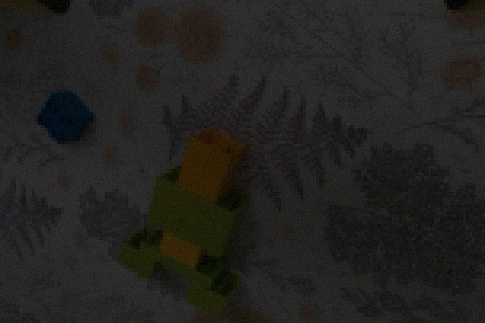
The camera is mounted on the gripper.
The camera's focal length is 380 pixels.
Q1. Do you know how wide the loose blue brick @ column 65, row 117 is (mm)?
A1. 38 millimeters.

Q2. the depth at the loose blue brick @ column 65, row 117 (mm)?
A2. 305 millimeters.

